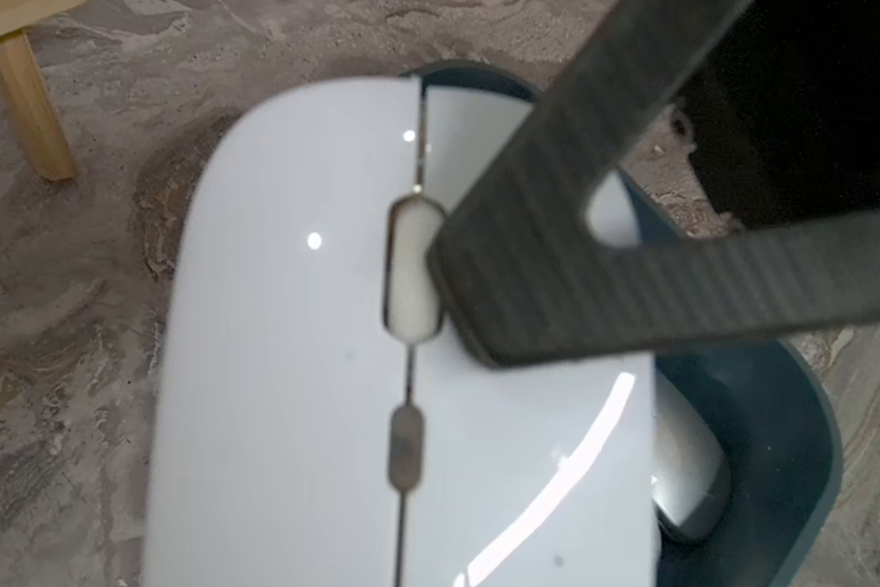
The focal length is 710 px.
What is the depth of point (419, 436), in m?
0.069
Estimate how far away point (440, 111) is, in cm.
7.9
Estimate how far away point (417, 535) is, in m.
0.068
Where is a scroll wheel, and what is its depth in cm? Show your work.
Location: (415, 215)
Opposite edges: (411, 344), (416, 194)
Span in the image = sqrt((416 - 411)**2 + (344 - 194)**2) = 150 px
Physical span ~ 1.5 cm
Depth = focal length * physical span / span in the image = 710 * 1.5 / 150 = 7.1 cm
